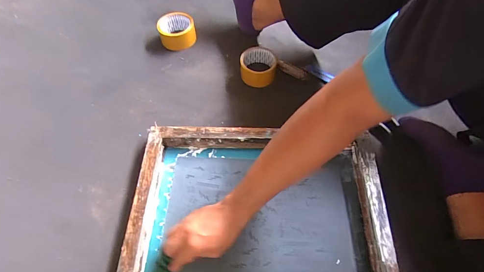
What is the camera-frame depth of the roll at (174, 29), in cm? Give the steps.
Edges: (156, 29), (195, 29)
True size across the line of sight ≈ 10.6 cm
Size in the image = 195 - 156 = 39 px
Focal length ≈ 280 px
Distance = focal length * true size / size in the image = 280 * 10.6 / 39 = 76.1 cm
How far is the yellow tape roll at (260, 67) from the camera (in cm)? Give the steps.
Edges: (258, 46), (258, 88)
True size across the line of sight ≈ 10.3 cm
Size in the image = 88 - 46 = 42 px
Distance = focal length * true size / size in the image = 280 * 10.3 / 42 = 68.7 cm
